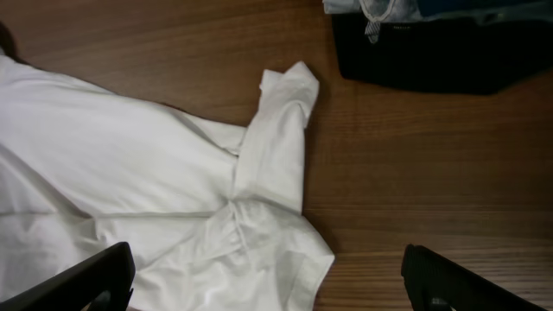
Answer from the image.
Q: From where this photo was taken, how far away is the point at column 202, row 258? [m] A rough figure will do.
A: Approximately 0.31 m.
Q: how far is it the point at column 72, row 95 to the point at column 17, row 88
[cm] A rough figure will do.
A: Approximately 8 cm.
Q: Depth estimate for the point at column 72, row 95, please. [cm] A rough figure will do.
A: Approximately 35 cm.
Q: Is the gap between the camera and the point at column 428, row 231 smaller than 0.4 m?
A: Yes.
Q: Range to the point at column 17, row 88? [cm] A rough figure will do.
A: Approximately 37 cm.
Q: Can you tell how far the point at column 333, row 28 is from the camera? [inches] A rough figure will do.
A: Approximately 11 in.
